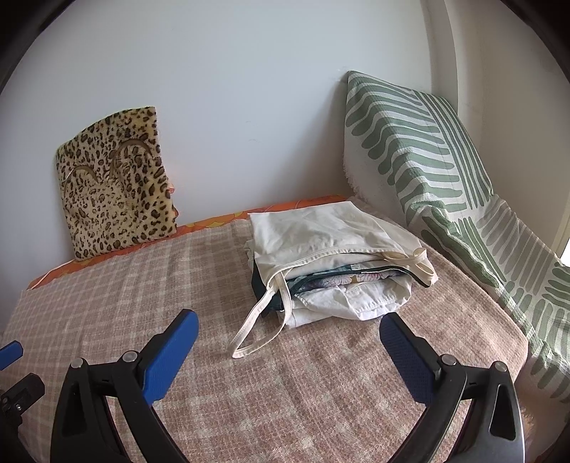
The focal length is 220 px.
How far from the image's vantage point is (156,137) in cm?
41.4

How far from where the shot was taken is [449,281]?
11.94 inches

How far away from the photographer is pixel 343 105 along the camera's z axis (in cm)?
58.6

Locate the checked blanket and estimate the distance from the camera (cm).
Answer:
(143, 271), 37.2 cm

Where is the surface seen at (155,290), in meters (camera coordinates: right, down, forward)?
(-0.229, 0.074, 0.327)

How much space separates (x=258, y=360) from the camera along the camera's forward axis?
0.23 m

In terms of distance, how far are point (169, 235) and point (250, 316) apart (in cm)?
38.7

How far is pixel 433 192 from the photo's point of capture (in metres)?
0.47

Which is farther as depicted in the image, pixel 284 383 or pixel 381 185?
pixel 381 185

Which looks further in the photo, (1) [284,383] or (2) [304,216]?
(2) [304,216]

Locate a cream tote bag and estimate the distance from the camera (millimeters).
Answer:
(321, 232), 329 millimeters

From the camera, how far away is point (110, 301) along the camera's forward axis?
29.9cm

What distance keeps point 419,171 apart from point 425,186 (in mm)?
46

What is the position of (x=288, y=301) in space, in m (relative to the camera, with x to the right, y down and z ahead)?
(0.001, 0.062, 0.245)

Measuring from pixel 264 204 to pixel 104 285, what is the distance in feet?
1.65

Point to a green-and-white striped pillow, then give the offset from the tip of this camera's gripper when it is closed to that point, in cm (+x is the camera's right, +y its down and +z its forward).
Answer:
[428,150], offset (41.6, -32.5, 37.7)

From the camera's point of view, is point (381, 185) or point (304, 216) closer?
point (304, 216)

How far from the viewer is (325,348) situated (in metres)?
0.24

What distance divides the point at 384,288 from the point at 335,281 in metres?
0.08

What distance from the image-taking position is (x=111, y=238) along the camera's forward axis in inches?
17.18
